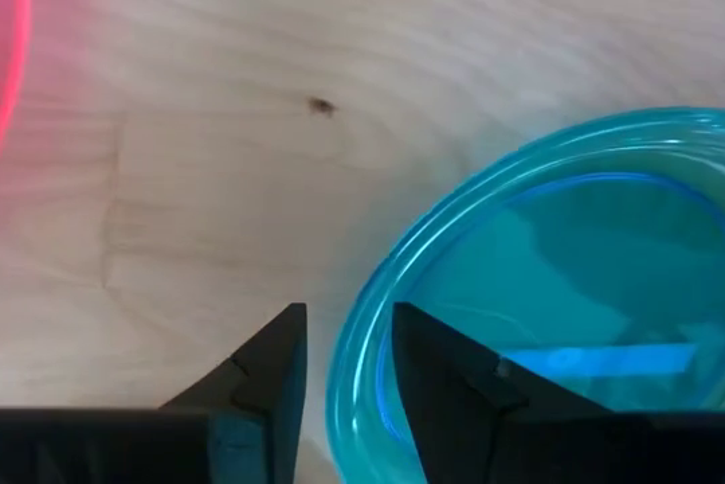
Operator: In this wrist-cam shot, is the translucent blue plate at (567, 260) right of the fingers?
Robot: Yes.
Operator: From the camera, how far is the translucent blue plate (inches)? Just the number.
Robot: 4.8
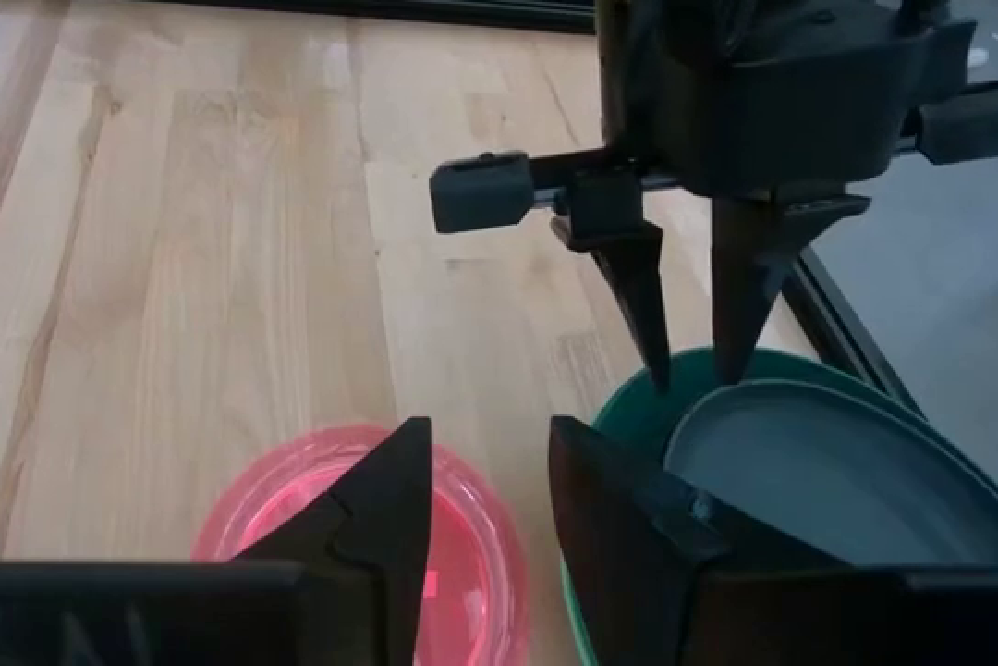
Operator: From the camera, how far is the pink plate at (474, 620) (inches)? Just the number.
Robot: 10.8
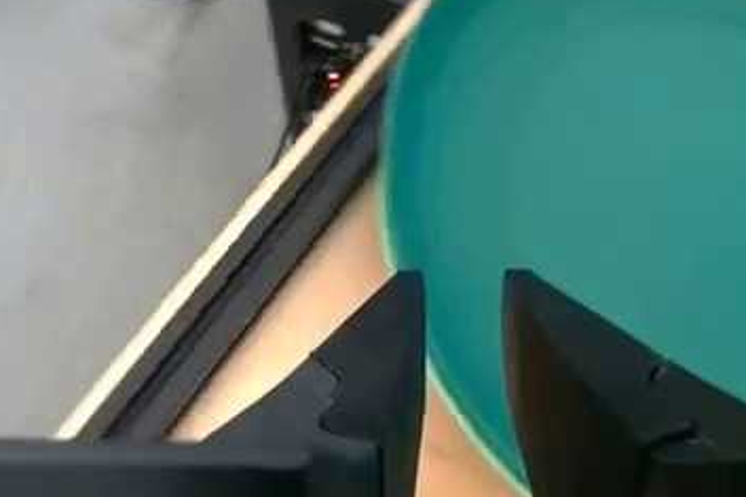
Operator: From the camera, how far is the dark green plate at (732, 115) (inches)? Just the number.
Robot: 10.5
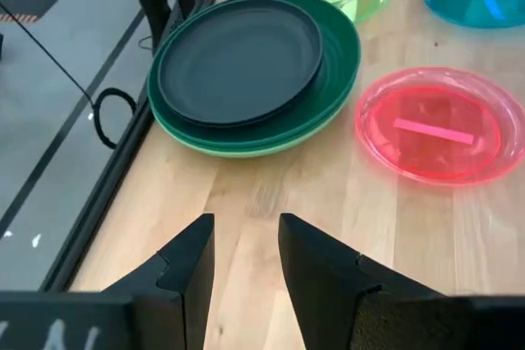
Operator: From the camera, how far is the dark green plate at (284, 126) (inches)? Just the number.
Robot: 12.9
